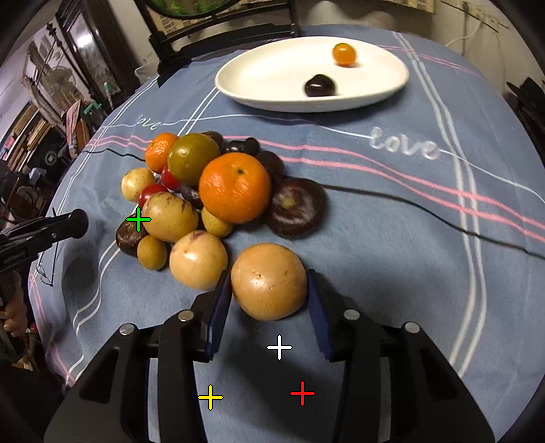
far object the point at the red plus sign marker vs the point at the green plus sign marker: The point at the green plus sign marker
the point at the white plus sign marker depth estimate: 10.6 cm
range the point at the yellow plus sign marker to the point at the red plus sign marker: 6.0 cm
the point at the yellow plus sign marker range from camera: 9.6 cm
